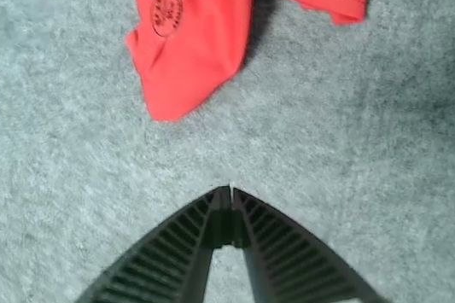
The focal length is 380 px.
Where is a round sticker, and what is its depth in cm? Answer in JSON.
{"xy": [166, 8], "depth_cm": 24.7}
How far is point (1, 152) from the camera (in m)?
0.305
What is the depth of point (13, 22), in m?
0.302
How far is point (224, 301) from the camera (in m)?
0.261
